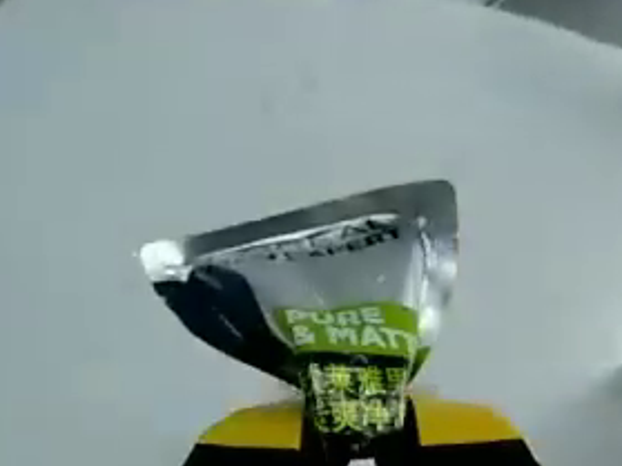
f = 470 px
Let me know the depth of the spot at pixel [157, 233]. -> 287 mm
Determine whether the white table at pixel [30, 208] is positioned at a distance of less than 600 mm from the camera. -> Yes
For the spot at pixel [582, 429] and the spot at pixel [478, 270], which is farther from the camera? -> The spot at pixel [478, 270]
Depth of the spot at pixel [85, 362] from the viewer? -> 213 mm
